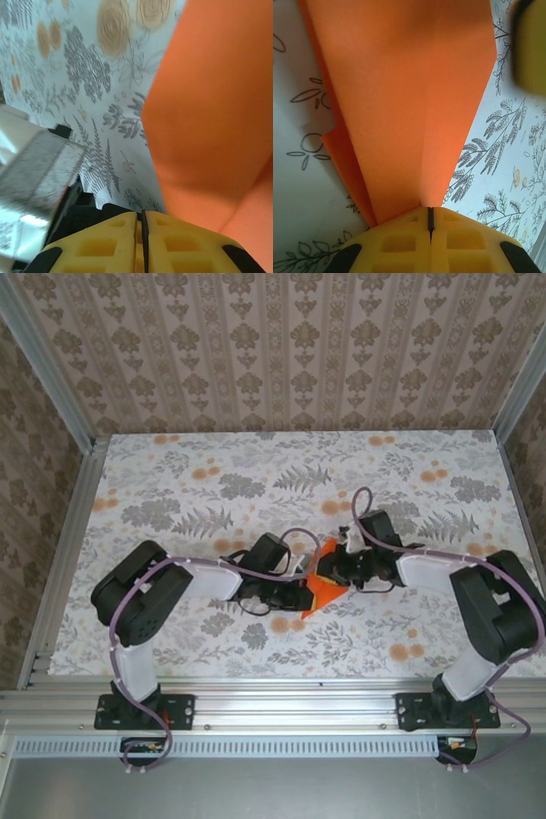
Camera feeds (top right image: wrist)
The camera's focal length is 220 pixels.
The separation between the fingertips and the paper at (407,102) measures 0.05 metres.
